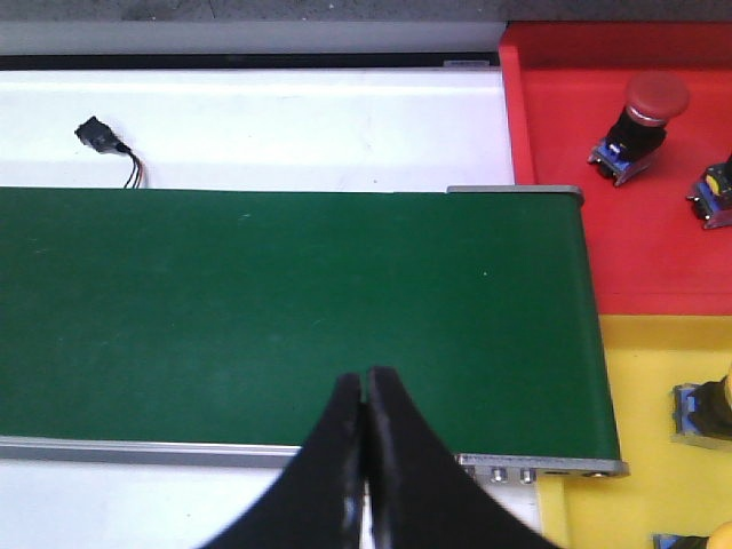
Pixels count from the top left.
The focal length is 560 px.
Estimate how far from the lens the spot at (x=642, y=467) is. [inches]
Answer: 12.3 inches.
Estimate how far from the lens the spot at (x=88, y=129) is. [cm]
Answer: 44.0 centimetres.
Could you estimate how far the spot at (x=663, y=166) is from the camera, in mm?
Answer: 405 millimetres.
